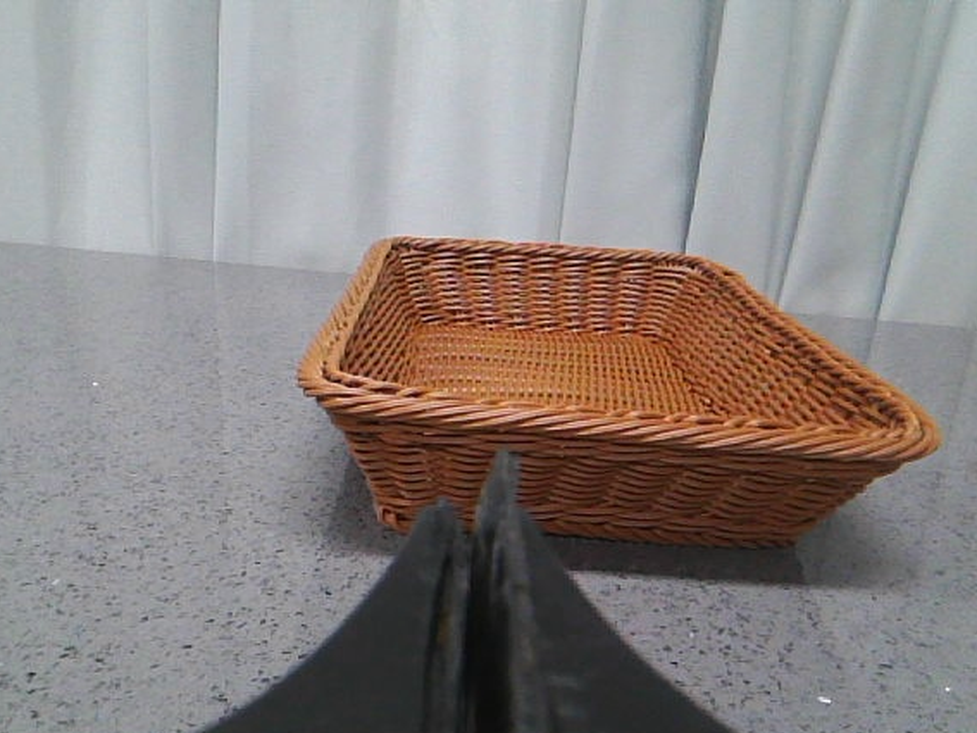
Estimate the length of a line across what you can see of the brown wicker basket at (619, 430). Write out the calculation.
Actual span ≈ 24.0 cm
Opposite edges: (298, 377), (925, 410)
Span in the image = √((925 − 298)² + (410 − 377)²) = 628 px
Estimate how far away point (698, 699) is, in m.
0.260
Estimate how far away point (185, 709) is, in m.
0.238
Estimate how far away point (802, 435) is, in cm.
29.5
